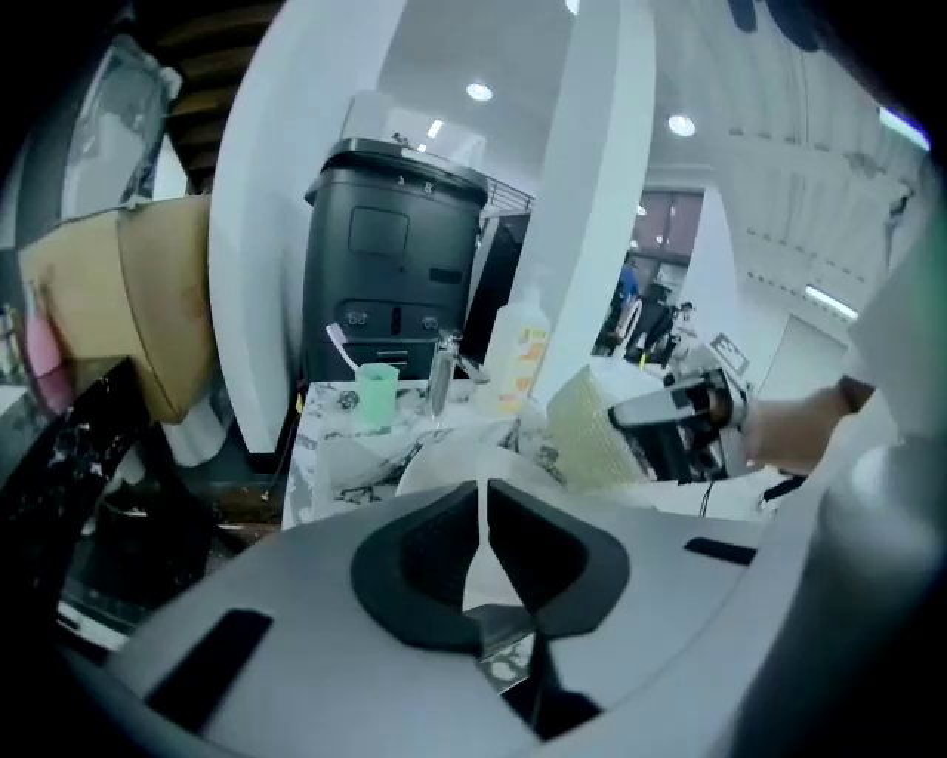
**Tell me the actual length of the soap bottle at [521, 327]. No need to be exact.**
269 mm.

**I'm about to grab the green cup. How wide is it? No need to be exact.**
59 mm.

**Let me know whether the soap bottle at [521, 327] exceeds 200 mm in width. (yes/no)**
No.

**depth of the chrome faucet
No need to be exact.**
370 mm.

